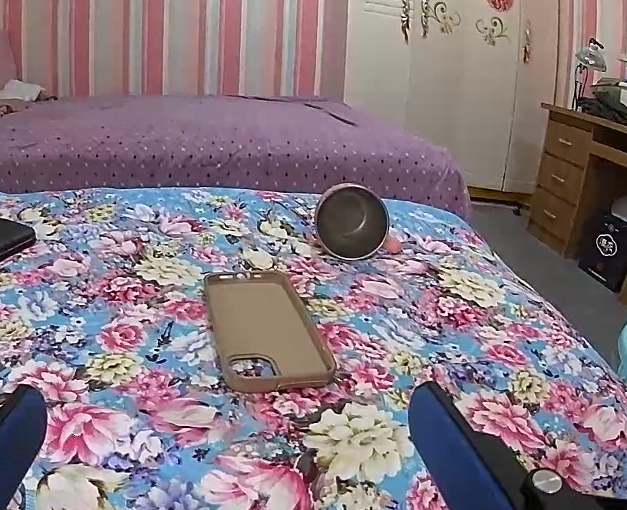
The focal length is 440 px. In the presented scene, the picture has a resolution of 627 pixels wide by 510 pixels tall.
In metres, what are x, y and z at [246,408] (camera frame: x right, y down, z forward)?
(-0.038, 0.092, 0.254)

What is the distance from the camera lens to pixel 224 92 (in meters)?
2.873

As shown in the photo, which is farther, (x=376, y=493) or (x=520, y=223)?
(x=520, y=223)

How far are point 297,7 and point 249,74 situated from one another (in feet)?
1.951

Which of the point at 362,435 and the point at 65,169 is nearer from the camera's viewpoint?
the point at 362,435

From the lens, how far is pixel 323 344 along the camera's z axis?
1.030 ft

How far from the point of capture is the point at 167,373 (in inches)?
10.64

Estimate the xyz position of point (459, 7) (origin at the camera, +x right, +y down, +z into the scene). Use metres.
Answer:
(0.976, -1.501, 2.350)

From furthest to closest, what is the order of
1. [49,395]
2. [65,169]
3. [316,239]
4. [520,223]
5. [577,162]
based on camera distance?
[520,223] → [577,162] → [65,169] → [316,239] → [49,395]

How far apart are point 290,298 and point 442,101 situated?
2542mm

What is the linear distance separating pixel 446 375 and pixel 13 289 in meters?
0.362

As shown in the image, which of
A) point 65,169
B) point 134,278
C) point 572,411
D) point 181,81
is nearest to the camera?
point 572,411

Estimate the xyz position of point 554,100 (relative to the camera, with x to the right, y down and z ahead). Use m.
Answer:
(1.754, -1.068, 2.691)

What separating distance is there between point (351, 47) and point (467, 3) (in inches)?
33.86

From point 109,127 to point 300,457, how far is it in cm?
126.8

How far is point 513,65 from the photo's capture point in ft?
8.360

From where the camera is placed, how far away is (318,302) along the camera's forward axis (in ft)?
1.245

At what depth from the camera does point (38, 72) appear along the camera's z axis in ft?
8.195

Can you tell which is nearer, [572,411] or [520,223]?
[572,411]

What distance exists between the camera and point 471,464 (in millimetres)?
83

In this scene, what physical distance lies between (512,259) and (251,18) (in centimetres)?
221.2

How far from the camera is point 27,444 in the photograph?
81 mm

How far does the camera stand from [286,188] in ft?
3.790
